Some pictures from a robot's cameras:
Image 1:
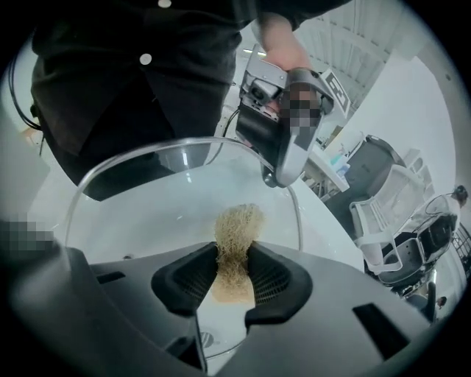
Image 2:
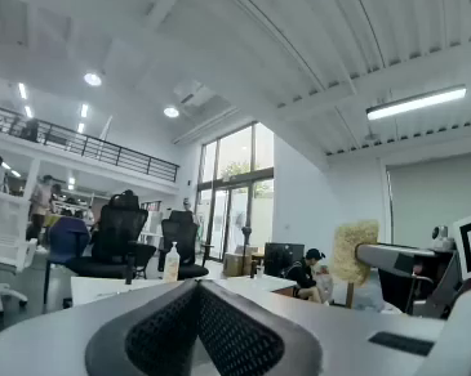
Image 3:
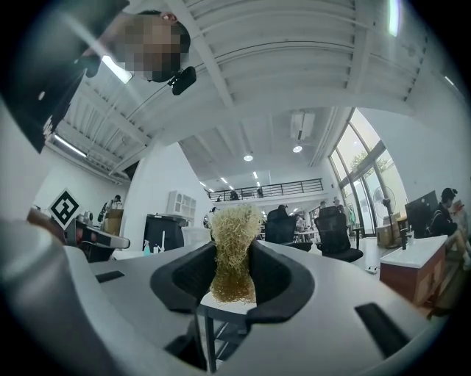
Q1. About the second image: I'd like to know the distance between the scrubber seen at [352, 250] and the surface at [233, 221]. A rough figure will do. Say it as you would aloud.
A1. five hundred twenty-two centimetres

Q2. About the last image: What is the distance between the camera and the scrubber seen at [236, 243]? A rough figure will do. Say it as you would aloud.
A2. nine centimetres

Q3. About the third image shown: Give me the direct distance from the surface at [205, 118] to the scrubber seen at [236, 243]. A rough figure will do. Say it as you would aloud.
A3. one hundred seventy-nine centimetres

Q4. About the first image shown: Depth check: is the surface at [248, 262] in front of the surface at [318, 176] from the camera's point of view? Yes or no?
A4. yes

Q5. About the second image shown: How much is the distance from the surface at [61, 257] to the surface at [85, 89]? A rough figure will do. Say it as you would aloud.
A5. five hundred eighty-seven centimetres

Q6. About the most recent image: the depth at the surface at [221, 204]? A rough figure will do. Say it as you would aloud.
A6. six hundred seventy-seven centimetres

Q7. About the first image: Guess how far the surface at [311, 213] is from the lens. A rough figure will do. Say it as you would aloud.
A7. twenty-one centimetres

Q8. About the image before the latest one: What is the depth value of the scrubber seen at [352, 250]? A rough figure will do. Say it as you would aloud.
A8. twenty-seven centimetres

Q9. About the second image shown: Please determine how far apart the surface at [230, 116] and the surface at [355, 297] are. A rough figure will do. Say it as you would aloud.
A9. five hundred fifteen centimetres

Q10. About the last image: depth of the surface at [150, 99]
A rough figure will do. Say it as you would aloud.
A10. one hundred twenty-one centimetres

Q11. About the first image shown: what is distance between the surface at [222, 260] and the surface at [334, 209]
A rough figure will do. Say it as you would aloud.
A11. one hundred thirty-six centimetres

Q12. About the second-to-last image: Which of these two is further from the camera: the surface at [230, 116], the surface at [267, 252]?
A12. the surface at [230, 116]

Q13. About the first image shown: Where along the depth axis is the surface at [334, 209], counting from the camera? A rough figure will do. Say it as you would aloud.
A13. ninety-two centimetres

